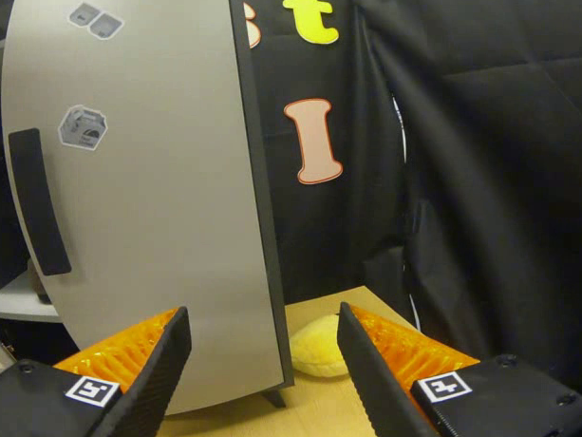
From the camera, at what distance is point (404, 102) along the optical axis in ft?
2.912

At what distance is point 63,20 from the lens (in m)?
0.159

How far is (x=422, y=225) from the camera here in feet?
3.212

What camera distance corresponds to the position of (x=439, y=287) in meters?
0.911

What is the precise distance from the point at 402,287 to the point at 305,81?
2.859 feet

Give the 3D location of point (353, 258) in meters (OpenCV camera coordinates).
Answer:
(0.229, 0.169, 1.084)

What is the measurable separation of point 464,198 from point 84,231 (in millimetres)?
885

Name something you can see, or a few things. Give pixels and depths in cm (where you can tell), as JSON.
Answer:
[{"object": "dark handle", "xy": [39, 214]}, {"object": "pale shelf", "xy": [17, 301], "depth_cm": 31.2}]

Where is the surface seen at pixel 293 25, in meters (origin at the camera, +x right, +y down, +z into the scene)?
(0.026, -0.734, 0.833)

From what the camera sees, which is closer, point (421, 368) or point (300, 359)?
point (421, 368)

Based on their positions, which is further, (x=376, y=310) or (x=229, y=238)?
(x=376, y=310)

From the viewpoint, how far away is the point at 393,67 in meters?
0.880

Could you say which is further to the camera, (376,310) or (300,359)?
(376,310)

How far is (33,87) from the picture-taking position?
168mm

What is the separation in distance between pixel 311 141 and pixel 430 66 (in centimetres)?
46.9

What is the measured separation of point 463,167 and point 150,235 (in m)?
0.824

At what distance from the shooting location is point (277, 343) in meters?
0.371

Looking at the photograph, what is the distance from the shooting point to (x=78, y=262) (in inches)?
8.89
